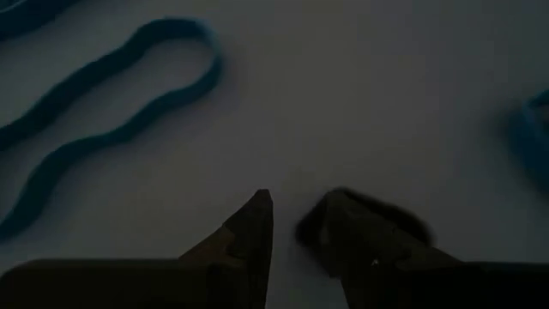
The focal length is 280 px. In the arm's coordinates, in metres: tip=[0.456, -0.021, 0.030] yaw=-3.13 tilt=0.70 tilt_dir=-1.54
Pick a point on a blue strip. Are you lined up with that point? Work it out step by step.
Blue strip: pixel (163, 30)
Going straight down, the gripper lands at: (299, 213)
Gap right in the image ≈ -0.074 m
Gap up in the image ≈ 0.099 m
Image right, in the arm's axes = (cos(yaw), sin(yaw)) = (cos(-3.13), sin(-3.13)) = (-1.000, -0.012)
Image up, in the arm's axes = (-sin(yaw), cos(yaw)) = (0.012, -1.000)
Move = gap right × image right + gap up × image up = -0.074 × (-1.000, -0.012) + 0.099 × (0.012, -1.000) = (0.075, -0.098) m
Target = tip + move = (0.456, -0.021) + (0.075, -0.098) = (0.531, -0.119) m
Length of the move = √(0.075² + (-0.098)²) = 0.123 m
Lined up (within 0.02 m)? 0.123 ≥ 0.02, so no
